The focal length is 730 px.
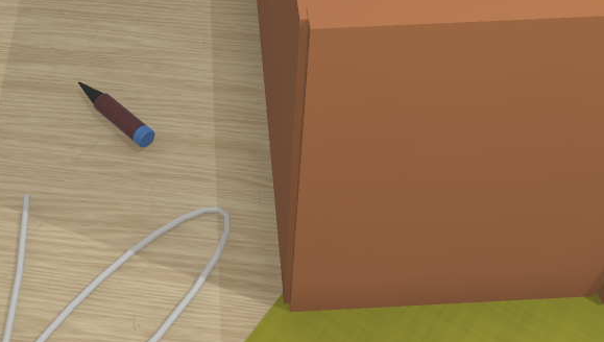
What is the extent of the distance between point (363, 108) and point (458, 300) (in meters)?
0.208

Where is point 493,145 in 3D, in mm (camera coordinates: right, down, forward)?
(92, -12, 361)

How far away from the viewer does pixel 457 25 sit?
0.297 meters

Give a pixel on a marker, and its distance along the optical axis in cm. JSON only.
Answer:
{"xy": [120, 116], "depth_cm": 56.1}

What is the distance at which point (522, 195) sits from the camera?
39.7 cm

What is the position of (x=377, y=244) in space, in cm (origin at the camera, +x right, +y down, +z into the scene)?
(4.3, 4.2, 42.3)

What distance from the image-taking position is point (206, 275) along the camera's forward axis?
1.609ft

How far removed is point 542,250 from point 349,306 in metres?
0.124

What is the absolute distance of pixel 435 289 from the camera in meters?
0.472

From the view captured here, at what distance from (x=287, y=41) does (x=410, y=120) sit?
0.072 m

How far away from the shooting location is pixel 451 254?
44.0 cm

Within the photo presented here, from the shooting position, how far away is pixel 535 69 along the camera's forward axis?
1.056 ft

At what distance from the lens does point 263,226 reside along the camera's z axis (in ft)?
1.714

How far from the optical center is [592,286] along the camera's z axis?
0.487 metres
